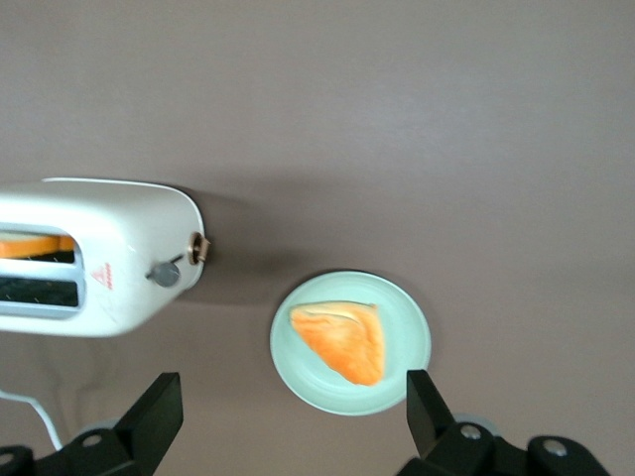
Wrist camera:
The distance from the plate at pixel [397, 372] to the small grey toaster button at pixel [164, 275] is 320 mm.
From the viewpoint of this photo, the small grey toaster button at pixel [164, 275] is 347 mm away.
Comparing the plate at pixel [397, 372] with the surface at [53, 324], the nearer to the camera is the surface at [53, 324].
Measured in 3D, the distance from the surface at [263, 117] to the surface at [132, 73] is 165 mm.
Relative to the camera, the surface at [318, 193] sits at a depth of 468 mm.
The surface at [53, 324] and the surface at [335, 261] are 303 mm apart.
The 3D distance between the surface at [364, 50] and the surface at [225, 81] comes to 165 mm.
